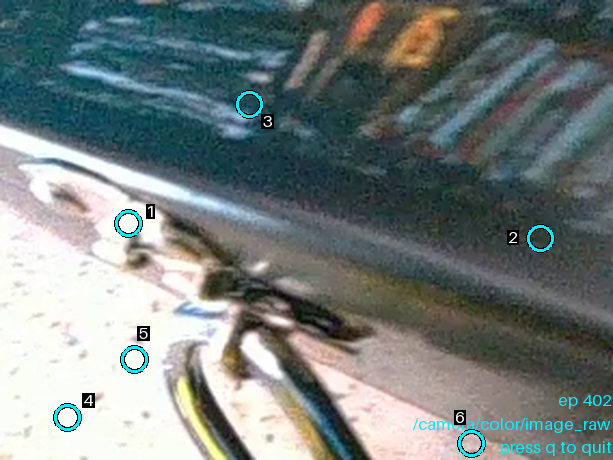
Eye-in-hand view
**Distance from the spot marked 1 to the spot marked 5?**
113 millimeters

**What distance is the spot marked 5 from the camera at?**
176 millimeters

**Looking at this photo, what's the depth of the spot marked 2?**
40 millimeters

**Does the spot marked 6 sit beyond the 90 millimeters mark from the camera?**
Yes

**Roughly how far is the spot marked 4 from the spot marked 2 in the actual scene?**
155 millimeters

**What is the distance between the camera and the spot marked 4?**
178 millimeters

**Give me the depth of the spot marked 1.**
69 millimeters

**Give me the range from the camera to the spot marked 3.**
57 millimeters

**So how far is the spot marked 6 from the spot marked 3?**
87 millimeters

